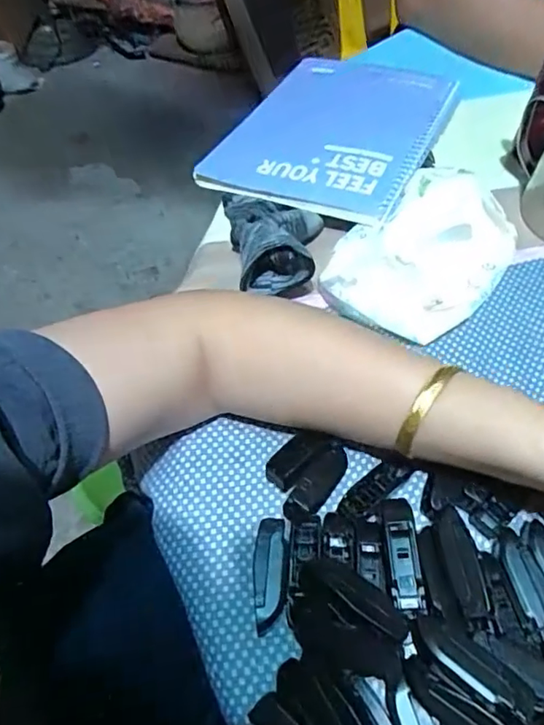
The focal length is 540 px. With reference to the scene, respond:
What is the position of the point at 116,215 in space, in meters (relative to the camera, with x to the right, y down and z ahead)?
(-0.541, -0.511, 1.889)

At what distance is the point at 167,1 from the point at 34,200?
1123 mm

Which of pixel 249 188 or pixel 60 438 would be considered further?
pixel 249 188

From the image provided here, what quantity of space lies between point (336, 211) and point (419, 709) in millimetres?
337

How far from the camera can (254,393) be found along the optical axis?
30.9 cm

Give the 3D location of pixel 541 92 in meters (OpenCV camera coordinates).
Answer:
(0.215, -0.215, 0.434)

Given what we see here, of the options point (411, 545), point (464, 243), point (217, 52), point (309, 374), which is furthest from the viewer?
point (217, 52)

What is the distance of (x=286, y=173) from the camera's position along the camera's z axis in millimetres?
463

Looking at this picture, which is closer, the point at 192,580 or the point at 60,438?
the point at 60,438

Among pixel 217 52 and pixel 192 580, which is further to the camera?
pixel 217 52

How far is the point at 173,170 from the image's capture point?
192.8cm

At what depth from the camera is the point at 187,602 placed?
0.960ft

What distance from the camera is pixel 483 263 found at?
40.5 cm

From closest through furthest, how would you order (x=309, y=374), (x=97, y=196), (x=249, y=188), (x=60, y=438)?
(x=60, y=438) < (x=309, y=374) < (x=249, y=188) < (x=97, y=196)

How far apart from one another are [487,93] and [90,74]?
236.3cm

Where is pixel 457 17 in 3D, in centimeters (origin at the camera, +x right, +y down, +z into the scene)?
(23.7, -44.0, 69.3)

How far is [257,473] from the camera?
0.331 m

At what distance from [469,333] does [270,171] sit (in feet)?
0.706

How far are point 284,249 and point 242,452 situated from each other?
0.143 metres

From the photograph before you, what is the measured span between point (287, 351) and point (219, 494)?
0.314 ft

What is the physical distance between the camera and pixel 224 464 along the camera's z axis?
33.5 centimetres

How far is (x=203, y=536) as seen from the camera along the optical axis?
12.16 inches

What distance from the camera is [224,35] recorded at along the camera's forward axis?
2.470m
